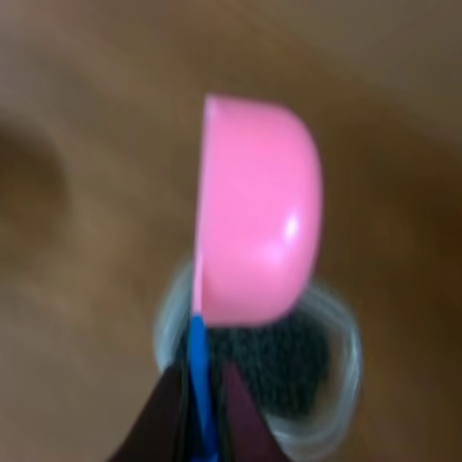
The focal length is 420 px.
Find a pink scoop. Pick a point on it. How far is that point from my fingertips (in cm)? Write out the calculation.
Where the fingertips would meet: at (201, 383), depth ≈ 9.5 cm
Pink scoop: at (259, 194), depth ≈ 11.0 cm
Forward = object depth - fingertip depth = 11.0 - 9.5 = 1.5 cm
Right of the fingertips ≈ 1.5 cm
Down from the fingertips ≈ -4.4 cm
Total distance = sqrt(forward^2 + right^2 + down^2) = sqrt(1.5^2 + 1.5^2 + (-4.4)^2) = 4.9 cm
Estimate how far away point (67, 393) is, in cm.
32.7
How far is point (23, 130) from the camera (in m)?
0.359
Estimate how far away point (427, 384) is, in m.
0.439
